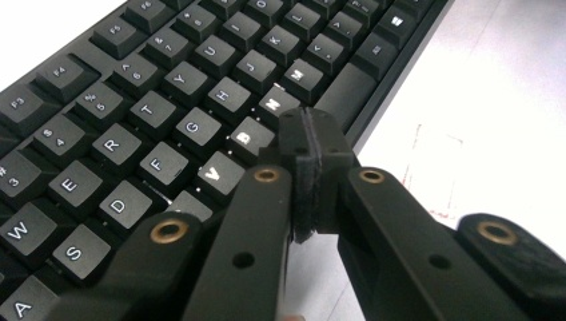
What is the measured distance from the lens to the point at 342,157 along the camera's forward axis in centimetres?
8.2

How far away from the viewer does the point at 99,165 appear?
0.108m

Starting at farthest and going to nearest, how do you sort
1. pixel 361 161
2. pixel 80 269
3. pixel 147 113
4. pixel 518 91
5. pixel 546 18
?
pixel 546 18, pixel 518 91, pixel 361 161, pixel 147 113, pixel 80 269

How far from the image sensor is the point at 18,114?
10.8cm

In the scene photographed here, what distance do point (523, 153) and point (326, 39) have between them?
0.372 ft

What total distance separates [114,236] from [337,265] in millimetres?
83

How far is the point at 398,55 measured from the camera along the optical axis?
14.3 centimetres

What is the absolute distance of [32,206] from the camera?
9.6cm

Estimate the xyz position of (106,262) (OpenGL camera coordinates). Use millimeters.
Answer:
(-58, -33, -94)

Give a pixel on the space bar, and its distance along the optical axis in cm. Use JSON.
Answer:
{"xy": [346, 83], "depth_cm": 12.8}

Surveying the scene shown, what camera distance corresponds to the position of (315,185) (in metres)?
0.085

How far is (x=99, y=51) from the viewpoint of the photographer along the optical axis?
0.412 ft

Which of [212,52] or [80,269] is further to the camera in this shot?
[212,52]

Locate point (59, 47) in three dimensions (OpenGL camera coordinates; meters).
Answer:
(-0.114, 0.058, -0.147)

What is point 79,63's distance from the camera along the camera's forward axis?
0.121m

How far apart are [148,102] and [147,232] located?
0.226ft

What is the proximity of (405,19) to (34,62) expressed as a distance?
0.187 meters
